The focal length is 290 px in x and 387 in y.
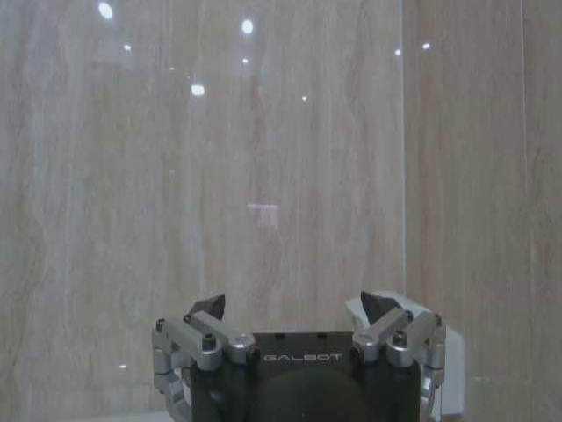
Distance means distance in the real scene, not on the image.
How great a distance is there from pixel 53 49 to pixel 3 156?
6.40 inches

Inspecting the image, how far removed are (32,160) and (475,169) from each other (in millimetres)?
725

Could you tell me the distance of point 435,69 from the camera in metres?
0.506

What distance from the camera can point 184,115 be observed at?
1.779 ft

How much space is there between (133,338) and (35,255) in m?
0.199

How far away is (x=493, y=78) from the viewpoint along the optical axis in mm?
385

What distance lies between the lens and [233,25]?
1.910 ft

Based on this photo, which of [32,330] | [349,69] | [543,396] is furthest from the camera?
[349,69]

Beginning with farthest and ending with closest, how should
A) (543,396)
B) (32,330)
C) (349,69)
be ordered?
(349,69)
(32,330)
(543,396)

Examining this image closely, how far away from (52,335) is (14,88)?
0.328m

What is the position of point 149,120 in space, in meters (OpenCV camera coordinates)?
(-0.249, -0.133, 0.524)

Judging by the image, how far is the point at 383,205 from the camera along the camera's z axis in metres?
0.581

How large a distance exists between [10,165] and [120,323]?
280mm

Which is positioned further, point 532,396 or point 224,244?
point 224,244

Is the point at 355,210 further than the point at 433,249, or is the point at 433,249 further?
the point at 355,210

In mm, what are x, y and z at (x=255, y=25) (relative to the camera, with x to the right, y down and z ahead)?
(-60, -297, 590)

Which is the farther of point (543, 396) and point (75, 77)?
point (75, 77)

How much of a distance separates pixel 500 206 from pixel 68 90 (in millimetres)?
701

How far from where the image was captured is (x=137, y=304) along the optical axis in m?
0.500

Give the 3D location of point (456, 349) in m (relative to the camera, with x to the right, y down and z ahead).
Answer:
(0.249, 0.144, 0.406)

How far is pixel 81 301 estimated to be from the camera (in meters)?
0.488

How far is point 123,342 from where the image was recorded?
0.492 meters

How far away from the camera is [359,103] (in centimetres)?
60.3
